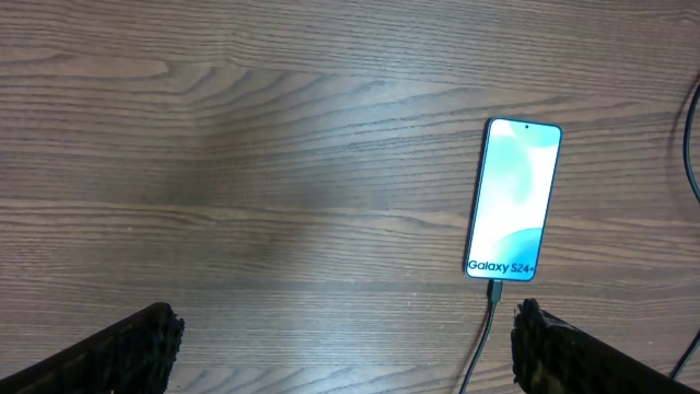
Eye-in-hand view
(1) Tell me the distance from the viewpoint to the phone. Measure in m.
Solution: The depth of the phone is 0.344 m.
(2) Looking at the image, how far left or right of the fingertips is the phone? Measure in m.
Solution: The left/right gap between the gripper fingers and the phone measures 0.159 m right.
